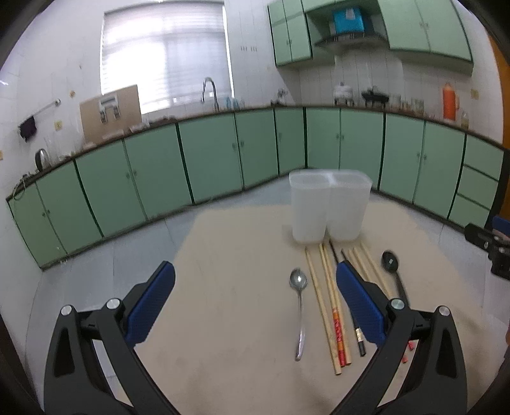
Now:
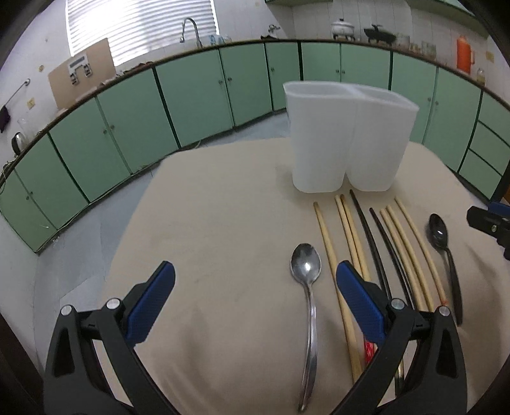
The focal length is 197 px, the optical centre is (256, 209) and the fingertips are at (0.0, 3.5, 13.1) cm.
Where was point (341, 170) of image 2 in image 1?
[322, 228]
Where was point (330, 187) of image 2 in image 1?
[316, 239]
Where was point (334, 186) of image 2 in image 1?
[319, 237]
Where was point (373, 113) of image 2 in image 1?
[340, 195]
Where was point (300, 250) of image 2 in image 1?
[295, 271]
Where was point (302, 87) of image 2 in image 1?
[300, 178]
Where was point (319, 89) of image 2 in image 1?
[311, 179]
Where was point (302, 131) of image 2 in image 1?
[299, 208]
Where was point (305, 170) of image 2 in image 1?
[300, 229]
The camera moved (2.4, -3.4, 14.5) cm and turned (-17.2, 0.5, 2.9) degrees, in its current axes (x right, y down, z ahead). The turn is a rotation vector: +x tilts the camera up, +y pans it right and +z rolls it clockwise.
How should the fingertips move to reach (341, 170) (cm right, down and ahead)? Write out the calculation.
Same point in image 1: (322, 228)
Lens distortion: too large to triangulate
Estimated depth ≈ 21.0 cm
Right of the camera ≈ 9.9 cm
Down from the camera ≈ -4.6 cm
From the fingertips = (right, down, depth) - fingertips = (9.9, -4.6, 21.0) - (0.0, 3.5, 13.1) = (9.9, -8.1, 7.9) cm
Would the fingertips close on that exact spot? no
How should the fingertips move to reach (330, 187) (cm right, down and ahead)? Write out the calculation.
Same point in image 1: (316, 239)
Lens distortion: too large to triangulate
Estimated depth ≈ 22.6 cm
Right of the camera ≈ 8.9 cm
Down from the camera ≈ -2.7 cm
From the fingertips = (right, down, depth) - fingertips = (8.9, -2.7, 22.6) - (0.0, 3.5, 13.1) = (8.9, -6.2, 9.5) cm
Would the fingertips close on that exact spot? no
